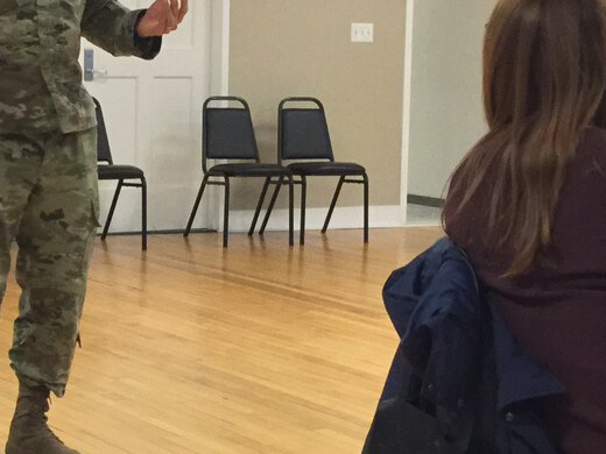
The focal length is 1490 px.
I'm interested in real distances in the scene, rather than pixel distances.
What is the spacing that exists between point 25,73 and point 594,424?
208 cm

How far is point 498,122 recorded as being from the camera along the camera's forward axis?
209 centimetres

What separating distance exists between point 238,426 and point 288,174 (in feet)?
14.0

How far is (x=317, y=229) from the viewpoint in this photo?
9.26 meters

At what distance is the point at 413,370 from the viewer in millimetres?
2009

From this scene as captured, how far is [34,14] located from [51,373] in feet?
2.98

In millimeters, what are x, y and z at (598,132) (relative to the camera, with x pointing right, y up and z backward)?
(399, 128, -1989)

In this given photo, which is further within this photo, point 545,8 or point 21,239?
point 21,239

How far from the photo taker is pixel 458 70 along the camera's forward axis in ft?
34.6

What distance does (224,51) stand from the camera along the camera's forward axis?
29.4ft

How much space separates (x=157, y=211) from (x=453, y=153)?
256cm

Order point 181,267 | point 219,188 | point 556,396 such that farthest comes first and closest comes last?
1. point 219,188
2. point 181,267
3. point 556,396

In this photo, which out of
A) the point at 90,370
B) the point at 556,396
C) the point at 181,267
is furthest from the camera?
the point at 181,267

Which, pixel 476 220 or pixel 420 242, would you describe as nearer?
pixel 476 220

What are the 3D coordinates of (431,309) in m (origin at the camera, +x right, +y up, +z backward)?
(0.17, -0.11, -1.94)

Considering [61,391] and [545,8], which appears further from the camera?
[61,391]

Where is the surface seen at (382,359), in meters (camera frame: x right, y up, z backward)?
(0.29, -0.48, -5.42)

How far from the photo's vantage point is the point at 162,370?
16.8ft

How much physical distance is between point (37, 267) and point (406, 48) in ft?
19.8

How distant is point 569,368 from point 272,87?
23.8ft

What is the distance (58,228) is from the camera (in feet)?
12.3

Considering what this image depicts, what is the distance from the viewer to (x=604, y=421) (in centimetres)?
195

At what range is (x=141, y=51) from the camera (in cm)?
384
